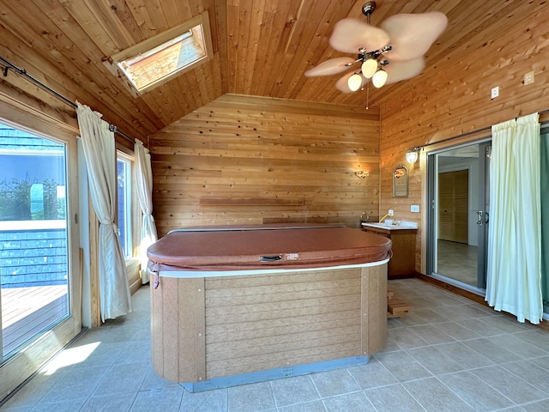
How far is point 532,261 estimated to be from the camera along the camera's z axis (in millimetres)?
2211

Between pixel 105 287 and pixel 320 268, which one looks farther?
pixel 105 287

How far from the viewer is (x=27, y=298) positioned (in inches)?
68.7

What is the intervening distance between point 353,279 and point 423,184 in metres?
2.84

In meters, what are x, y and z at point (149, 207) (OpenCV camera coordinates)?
(-1.91, 0.02, 3.45)

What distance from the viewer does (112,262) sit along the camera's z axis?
2.31m

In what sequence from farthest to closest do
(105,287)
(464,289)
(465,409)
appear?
(464,289)
(105,287)
(465,409)

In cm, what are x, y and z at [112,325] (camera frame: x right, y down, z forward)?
(-167, 123, 231)

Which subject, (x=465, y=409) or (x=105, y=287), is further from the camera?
(x=105, y=287)

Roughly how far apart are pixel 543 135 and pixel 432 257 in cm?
203

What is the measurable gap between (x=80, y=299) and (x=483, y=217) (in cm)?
466

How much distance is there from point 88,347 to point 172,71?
2933 mm

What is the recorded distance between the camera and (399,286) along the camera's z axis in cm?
340

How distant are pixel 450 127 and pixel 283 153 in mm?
2553

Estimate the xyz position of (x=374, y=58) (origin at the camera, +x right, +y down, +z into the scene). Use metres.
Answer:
(0.89, -1.31, 2.00)

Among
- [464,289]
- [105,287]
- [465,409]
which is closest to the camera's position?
[465,409]

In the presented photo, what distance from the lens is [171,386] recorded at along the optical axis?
1.55 metres

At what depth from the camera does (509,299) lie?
239 centimetres

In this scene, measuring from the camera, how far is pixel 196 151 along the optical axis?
394cm

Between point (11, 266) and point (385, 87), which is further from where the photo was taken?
point (385, 87)

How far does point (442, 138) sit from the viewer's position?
129 inches

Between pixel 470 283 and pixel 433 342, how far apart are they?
176 centimetres

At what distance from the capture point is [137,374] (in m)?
1.66
